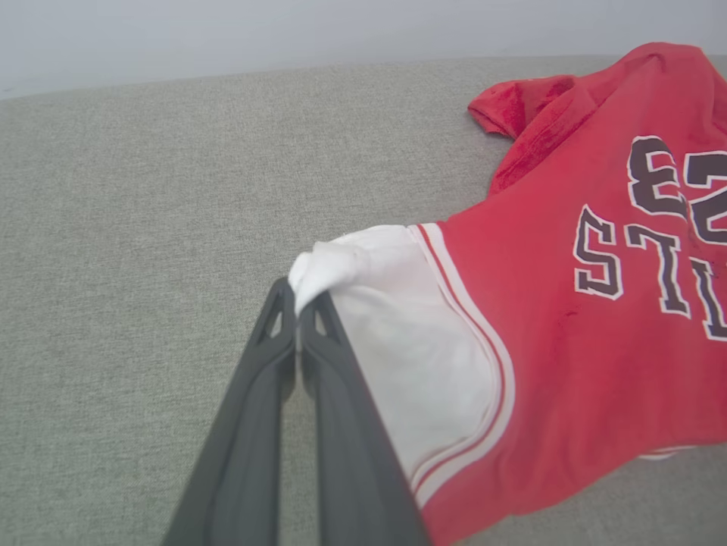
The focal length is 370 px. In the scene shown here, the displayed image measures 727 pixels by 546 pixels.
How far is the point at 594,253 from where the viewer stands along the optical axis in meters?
0.228

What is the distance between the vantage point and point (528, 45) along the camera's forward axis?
588mm

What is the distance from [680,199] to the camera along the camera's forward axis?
9.82 inches

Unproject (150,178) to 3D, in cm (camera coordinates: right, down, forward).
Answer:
(-15.0, -6.7, 24.1)

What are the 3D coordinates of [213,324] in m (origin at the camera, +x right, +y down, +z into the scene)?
(-0.081, 0.028, 0.192)

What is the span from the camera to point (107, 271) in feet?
0.655

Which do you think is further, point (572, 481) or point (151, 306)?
point (151, 306)

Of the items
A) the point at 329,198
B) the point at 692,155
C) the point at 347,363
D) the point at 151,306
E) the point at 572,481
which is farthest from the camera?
the point at 692,155

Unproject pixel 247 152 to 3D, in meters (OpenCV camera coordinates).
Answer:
(-0.087, -0.090, 0.265)

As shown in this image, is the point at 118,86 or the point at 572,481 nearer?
the point at 572,481

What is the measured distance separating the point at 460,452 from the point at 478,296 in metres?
0.072

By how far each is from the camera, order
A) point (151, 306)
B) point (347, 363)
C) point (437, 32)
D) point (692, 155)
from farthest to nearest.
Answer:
point (437, 32)
point (692, 155)
point (151, 306)
point (347, 363)

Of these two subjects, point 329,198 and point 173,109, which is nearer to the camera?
point 329,198

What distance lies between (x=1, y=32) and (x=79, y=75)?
94mm

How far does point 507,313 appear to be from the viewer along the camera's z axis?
0.188m

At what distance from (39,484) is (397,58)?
0.609 meters

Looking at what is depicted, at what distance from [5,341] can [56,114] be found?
0.223 metres

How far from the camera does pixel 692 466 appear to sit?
0.197 meters

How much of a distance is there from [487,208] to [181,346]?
0.193 m

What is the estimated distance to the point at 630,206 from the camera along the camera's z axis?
0.823 feet

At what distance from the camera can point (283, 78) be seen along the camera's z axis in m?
0.336

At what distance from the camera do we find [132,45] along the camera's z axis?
1.424ft

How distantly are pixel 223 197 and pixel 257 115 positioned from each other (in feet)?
0.318
